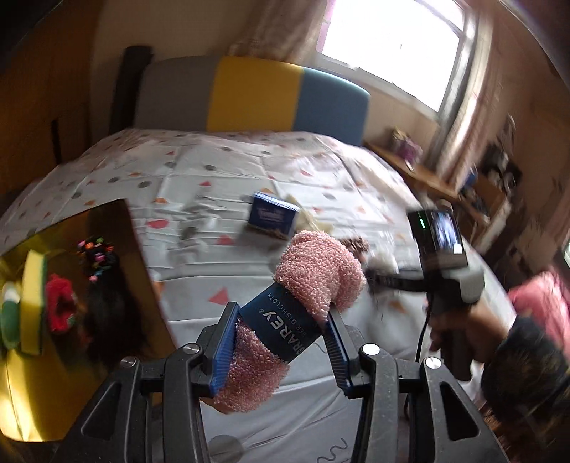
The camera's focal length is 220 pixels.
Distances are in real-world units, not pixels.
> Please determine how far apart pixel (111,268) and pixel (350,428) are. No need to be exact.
Approx. 31 cm.
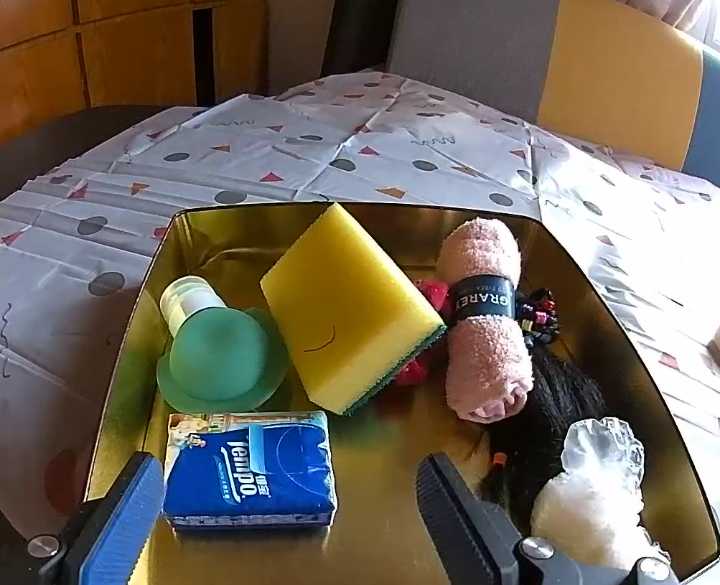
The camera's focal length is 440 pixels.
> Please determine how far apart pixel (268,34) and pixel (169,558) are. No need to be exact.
Approx. 152 cm.
